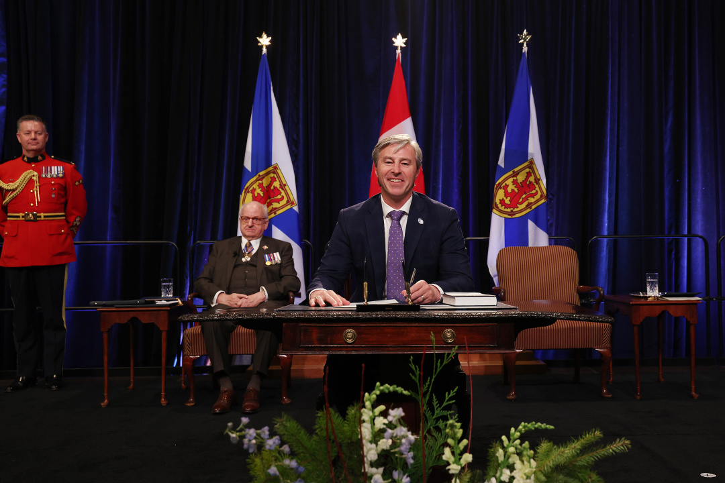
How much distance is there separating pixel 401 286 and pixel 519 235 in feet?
8.10

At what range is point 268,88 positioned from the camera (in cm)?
468

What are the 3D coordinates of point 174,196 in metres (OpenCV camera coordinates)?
(-1.61, -0.39, 4.76)

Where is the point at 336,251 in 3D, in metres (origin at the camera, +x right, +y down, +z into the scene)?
(-0.11, 0.04, 2.35)

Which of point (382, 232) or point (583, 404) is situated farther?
point (583, 404)

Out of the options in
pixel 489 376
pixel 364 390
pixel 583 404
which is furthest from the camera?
pixel 489 376

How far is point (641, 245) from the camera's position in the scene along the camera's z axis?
4.78m

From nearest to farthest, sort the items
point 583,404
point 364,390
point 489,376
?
point 364,390
point 583,404
point 489,376

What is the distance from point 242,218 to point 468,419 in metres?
2.35

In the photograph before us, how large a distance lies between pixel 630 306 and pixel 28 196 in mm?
4208

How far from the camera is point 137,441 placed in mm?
2768

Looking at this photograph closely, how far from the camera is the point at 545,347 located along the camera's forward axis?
3564 mm

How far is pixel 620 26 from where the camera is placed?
16.2ft

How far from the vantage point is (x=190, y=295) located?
155 inches

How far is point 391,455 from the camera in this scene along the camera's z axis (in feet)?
2.65

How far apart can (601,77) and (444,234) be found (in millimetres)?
3407

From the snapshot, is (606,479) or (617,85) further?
(617,85)

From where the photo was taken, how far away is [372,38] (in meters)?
5.04

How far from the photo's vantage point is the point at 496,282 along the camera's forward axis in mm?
4418

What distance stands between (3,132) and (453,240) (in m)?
4.23

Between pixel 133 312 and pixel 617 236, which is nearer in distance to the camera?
pixel 133 312

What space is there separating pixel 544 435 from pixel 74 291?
4014 mm

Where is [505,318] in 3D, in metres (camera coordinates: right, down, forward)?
(0.41, 0.22, 1.60)
